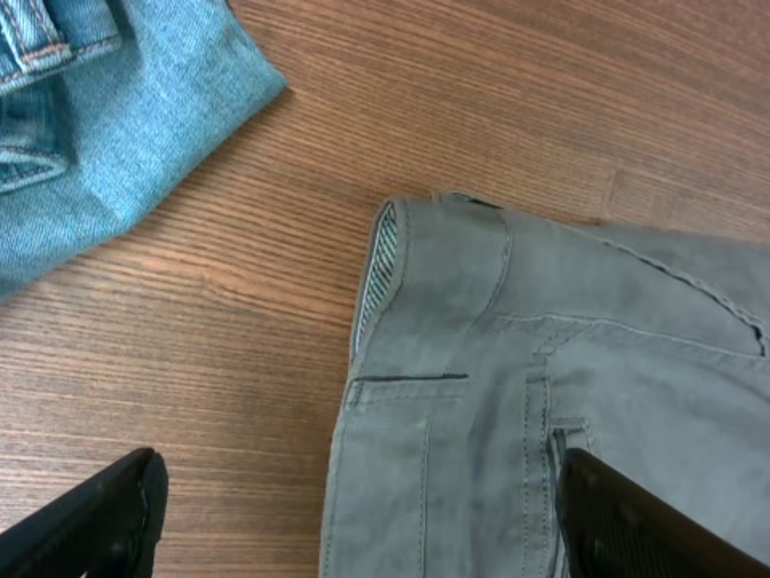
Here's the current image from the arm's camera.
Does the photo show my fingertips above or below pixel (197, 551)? above
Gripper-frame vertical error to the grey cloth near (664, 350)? 67 mm down
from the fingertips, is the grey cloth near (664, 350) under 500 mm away yes
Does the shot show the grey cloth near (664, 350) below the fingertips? no
